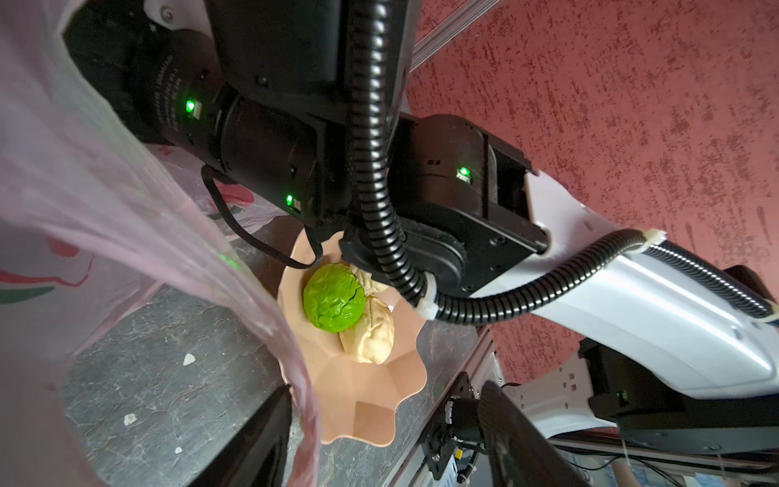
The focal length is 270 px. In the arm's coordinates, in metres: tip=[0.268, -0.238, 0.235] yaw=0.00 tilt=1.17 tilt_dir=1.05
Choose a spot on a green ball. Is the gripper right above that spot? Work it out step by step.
Green ball: pixel (334, 297)
Going straight down, the gripper lands at: (174, 394)
Offset right in the picture ≈ 0.106 m
Offset up in the picture ≈ 0.086 m
Picture right, in the arm's axes = (cos(yaw), sin(yaw)) = (cos(0.00), sin(0.00)) = (1.000, 0.000)
Picture up, in the arm's axes = (-sin(yaw), cos(yaw)) = (0.000, 1.000)
Move = offset right × picture right + offset up × picture up = 0.106 × (1.000, 0.000) + 0.086 × (0.000, 1.000) = (0.106, 0.086) m
Target = tip + move = (0.268, -0.238) + (0.106, 0.086) = (0.374, -0.152) m
Length of the move = √(0.106² + 0.086²) = 0.136 m
Lined up (within 0.02 m)? 0.136 ≥ 0.02, so no
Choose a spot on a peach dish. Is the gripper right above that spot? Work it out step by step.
Peach dish: pixel (370, 413)
Going straight down, the gripper lands at: (174, 394)
Offset right in the picture ≈ 0.192 m
Offset up in the picture ≈ -0.022 m
Picture right, in the arm's axes = (cos(yaw), sin(yaw)) = (cos(0.00), sin(0.00)) = (1.000, 0.000)
Picture up, in the arm's axes = (-sin(yaw), cos(yaw)) = (0.000, 1.000)
Move = offset right × picture right + offset up × picture up = 0.192 × (1.000, 0.000) + (-0.022) × (0.000, 1.000) = (0.192, -0.022) m
Target = tip + move = (0.268, -0.238) + (0.192, -0.022) = (0.460, -0.260) m
Length of the move = √(0.192² + (-0.022)²) = 0.193 m
Lined up (within 0.02 m)? 0.193 ≥ 0.02, so no
